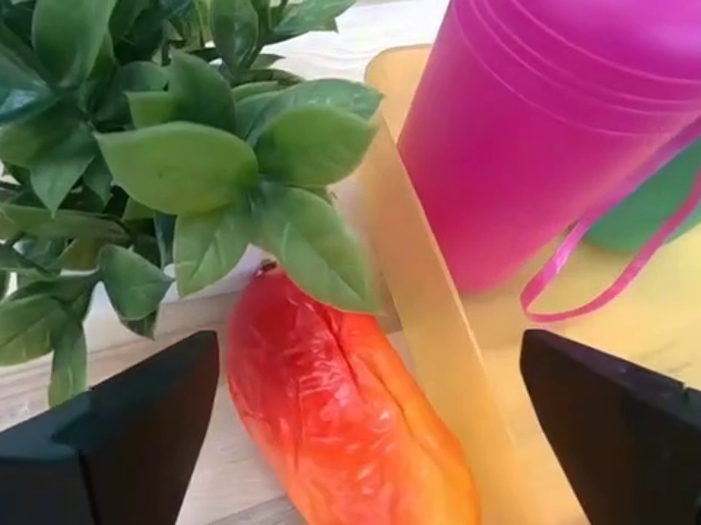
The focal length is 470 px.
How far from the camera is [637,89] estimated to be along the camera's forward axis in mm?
100

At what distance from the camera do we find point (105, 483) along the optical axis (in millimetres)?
61

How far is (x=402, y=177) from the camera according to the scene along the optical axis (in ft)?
0.529

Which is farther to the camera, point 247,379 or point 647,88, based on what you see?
point 247,379

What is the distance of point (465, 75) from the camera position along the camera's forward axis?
4.79 inches

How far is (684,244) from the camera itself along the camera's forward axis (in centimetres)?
24.8

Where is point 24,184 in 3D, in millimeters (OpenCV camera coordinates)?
(-68, -16, 96)

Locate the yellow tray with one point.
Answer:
[427, 315]

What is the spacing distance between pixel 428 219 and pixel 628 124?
0.068 metres

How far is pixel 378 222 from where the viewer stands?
0.627 feet

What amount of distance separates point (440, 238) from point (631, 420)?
98 mm

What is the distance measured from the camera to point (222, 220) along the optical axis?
0.257 ft

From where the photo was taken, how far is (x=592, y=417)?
85 mm

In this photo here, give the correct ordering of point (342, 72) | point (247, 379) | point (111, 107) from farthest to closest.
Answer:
point (342, 72)
point (247, 379)
point (111, 107)

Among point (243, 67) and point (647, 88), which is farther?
point (243, 67)

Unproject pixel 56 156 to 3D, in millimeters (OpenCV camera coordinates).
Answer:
(-55, -20, 86)

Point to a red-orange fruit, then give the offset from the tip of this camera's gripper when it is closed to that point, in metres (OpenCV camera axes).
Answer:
[339, 416], offset (-0.009, 0.023, 0.022)

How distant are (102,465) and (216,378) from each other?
43mm

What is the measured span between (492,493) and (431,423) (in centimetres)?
2.7
